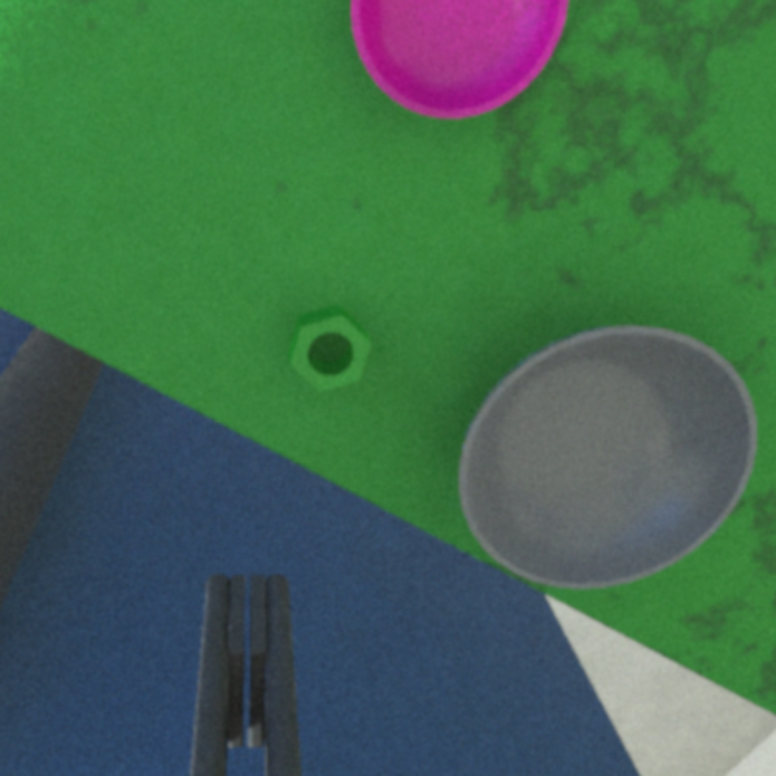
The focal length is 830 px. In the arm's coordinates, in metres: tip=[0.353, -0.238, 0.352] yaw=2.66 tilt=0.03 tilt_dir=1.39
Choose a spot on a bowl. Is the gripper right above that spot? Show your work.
Bowl: pixel (458, 16)
Spot straight below the gripper: (246, 235)
Offset right in the image ≈ 0.083 m
Offset up in the image ≈ 0.087 m
Image right, in the arm's axes = (cos(yaw), sin(yaw)) = (cos(2.66), sin(2.66)) = (-0.886, 0.463)
Image up, in the arm's axes = (-sin(yaw), cos(yaw)) = (-0.463, -0.886)
Move = offset right · image right + offset up · image up = 0.083 · (-0.886, 0.463) + 0.087 · (-0.463, -0.886) = (-0.114, -0.039) m
New position = tip + move = (0.353, -0.238) + (-0.114, -0.039) = (0.239, -0.277) m
Length of the move = √((-0.114)² + (-0.039)²) = 0.120 m
Lined up (within 0.02 m)? 0.120 ≥ 0.02, so no
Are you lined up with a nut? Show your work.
Nut: pixel (335, 367)
Spot straight below the gripper: (246, 235)
Offset right in the image ≈ 0.041 m
Offset up in the image ≈ -0.059 m
Image right, in the arm's axes = (cos(yaw), sin(yaw)) = (cos(2.66), sin(2.66)) = (-0.886, 0.463)
Image up, in the arm's axes = (-sin(yaw), cos(yaw)) = (-0.463, -0.886)
Move = offset right · image right + offset up · image up = 0.041 · (-0.886, 0.463) + (-0.059) · (-0.463, -0.886) = (-0.009, 0.071) m
New position = tip + move = (0.353, -0.238) + (-0.009, 0.071) = (0.344, -0.167) m
Length of the move = √((-0.009)² + 0.071²) = 0.072 m
Lined up (within 0.02 m)? 0.072 ≥ 0.02, so no
